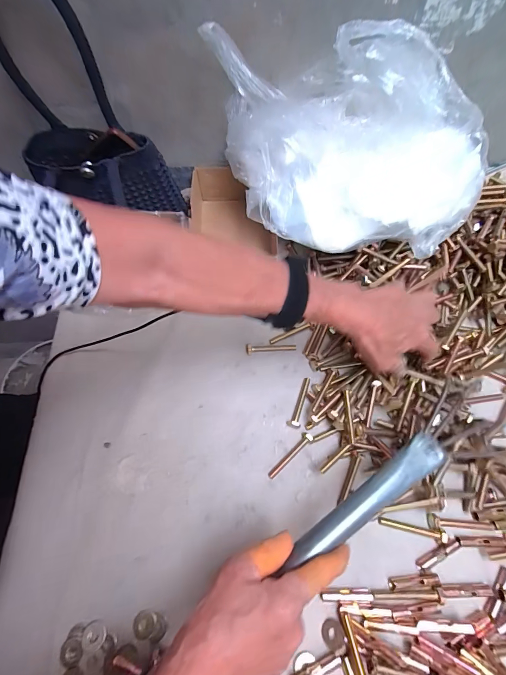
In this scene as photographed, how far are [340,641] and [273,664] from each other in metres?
0.112

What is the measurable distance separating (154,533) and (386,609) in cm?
24.1

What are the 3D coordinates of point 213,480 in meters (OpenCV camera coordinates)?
(-0.045, 0.162, 0.364)

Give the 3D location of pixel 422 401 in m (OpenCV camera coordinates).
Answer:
(0.203, 0.076, 0.385)

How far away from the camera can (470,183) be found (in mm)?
391

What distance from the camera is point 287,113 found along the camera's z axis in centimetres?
37.3

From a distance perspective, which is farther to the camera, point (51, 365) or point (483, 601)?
point (51, 365)

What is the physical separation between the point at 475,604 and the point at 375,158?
0.503 metres

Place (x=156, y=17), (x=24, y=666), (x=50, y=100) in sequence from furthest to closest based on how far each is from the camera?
(x=50, y=100) > (x=156, y=17) > (x=24, y=666)

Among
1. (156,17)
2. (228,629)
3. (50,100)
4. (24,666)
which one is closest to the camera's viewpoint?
(228,629)

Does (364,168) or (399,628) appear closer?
(399,628)

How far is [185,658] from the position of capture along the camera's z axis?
0.214 m

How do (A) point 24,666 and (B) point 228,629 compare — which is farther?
(A) point 24,666

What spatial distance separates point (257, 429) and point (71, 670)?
27.3 centimetres

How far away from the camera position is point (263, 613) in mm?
225

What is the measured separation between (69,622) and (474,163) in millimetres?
665

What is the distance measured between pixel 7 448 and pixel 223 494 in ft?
1.035

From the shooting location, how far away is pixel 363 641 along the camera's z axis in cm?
29.9

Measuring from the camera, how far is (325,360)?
424 mm

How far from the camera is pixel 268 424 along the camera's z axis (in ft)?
1.284

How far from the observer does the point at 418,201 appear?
1.339ft

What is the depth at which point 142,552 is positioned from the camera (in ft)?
1.099

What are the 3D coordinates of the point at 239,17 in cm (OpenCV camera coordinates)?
(-1.6, -36.4, 36.6)
